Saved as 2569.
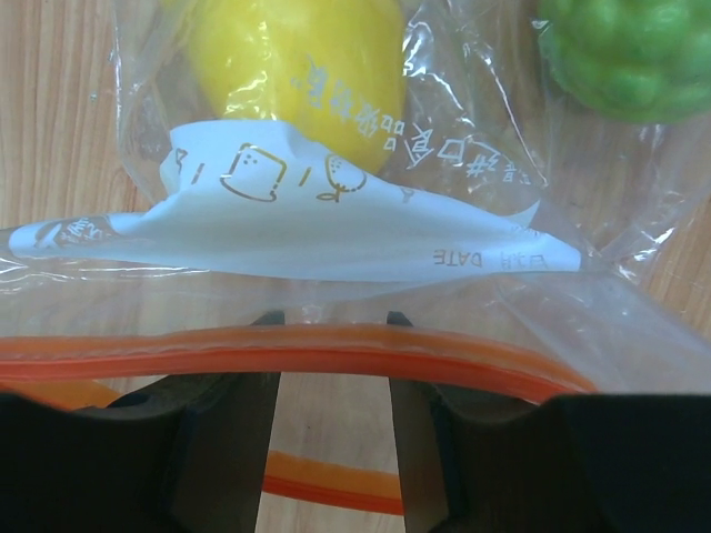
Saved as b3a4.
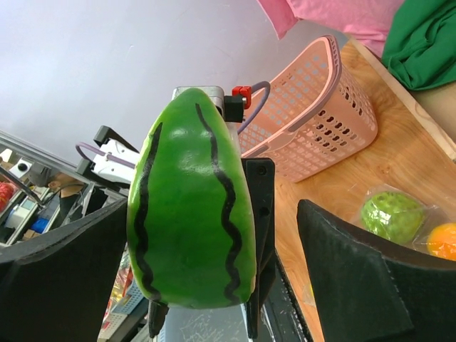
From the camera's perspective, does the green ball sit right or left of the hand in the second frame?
right

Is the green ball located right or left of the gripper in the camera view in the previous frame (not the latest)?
right

